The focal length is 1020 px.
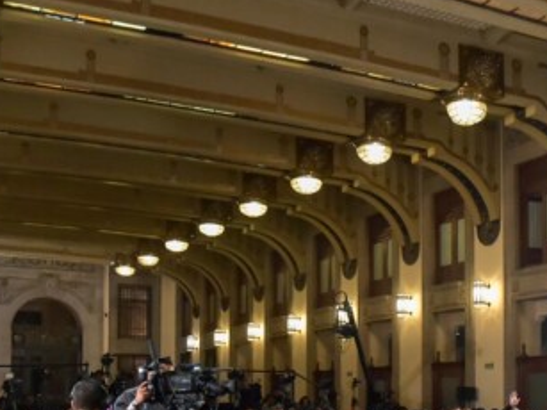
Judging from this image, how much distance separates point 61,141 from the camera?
59.6ft

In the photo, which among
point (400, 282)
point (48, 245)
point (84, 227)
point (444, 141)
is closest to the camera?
point (444, 141)

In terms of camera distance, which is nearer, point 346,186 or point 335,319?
point 346,186

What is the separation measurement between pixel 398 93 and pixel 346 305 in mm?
6869

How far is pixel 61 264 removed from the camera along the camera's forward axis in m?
34.6

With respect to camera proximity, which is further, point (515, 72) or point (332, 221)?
point (332, 221)

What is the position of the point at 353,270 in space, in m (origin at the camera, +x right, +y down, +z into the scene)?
(1.82, 1.48, 23.23)

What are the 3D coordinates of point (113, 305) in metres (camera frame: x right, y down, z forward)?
(-5.33, 3.41, 35.25)

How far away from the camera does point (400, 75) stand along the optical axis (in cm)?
1386

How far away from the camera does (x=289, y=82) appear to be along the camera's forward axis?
53.8 ft

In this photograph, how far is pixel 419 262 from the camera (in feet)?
66.8

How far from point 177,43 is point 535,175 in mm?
7450

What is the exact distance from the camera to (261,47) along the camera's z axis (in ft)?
42.6

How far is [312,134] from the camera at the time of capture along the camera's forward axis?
1757 cm

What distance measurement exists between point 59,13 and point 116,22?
66 centimetres

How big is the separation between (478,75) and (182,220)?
1235cm

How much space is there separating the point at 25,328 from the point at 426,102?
69.4 ft

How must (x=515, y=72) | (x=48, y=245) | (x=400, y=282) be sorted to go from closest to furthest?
1. (x=515, y=72)
2. (x=400, y=282)
3. (x=48, y=245)

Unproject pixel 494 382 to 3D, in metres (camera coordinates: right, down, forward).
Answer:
(3.89, 3.13, 17.63)

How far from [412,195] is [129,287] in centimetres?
1730

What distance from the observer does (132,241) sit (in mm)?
30226

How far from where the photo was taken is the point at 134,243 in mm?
30505

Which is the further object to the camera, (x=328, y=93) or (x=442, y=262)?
(x=442, y=262)
